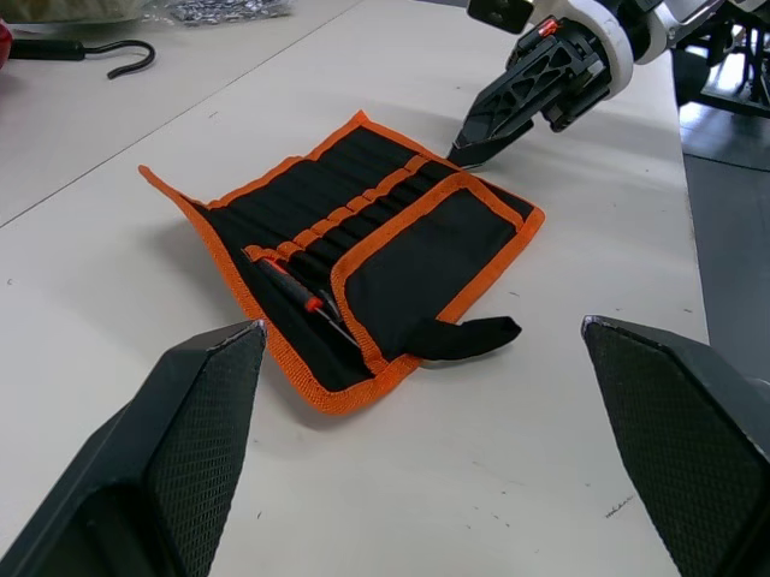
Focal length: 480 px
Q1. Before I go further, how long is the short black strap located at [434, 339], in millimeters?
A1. 53

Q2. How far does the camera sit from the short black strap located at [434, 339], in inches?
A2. 8.9

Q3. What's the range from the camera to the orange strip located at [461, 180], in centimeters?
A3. 31.1

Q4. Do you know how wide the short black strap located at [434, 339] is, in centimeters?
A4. 1.7

